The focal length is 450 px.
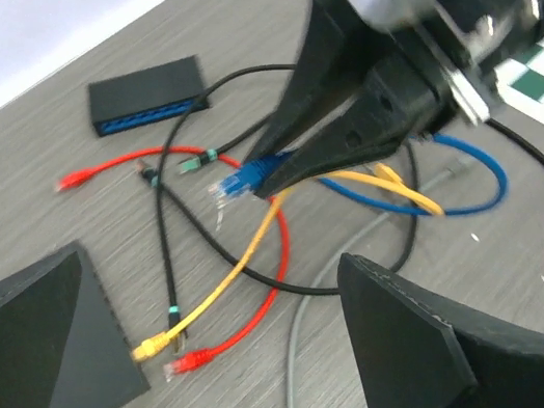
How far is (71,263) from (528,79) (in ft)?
1.788

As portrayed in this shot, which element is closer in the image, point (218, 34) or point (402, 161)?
point (402, 161)

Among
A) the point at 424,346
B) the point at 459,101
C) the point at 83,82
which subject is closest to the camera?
the point at 424,346

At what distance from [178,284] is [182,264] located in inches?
0.86

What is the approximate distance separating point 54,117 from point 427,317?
0.551 m

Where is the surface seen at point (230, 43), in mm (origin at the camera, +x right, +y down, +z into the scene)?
(-55, -210, 584)

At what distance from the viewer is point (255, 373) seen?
38.2 cm

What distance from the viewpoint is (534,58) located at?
54.4 centimetres

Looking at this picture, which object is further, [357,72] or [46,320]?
[357,72]

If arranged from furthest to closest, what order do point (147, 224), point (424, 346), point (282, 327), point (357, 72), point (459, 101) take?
point (147, 224), point (282, 327), point (357, 72), point (459, 101), point (424, 346)

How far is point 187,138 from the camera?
51.0 cm

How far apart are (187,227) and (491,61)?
32.5 centimetres

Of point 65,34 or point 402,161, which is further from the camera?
point 65,34

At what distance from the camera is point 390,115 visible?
0.171m

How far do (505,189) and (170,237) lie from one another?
328 mm

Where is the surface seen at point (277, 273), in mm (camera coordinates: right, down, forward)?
(4, 65, 426)

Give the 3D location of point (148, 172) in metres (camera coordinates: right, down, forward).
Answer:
(-0.134, -0.034, 0.472)

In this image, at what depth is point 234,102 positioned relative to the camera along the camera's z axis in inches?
20.99

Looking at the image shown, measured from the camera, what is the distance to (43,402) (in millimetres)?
112

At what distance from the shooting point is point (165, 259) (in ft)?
1.402

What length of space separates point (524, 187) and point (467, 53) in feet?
1.152

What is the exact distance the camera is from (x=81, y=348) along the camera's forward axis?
36.8cm

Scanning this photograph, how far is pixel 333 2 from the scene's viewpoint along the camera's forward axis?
168 mm
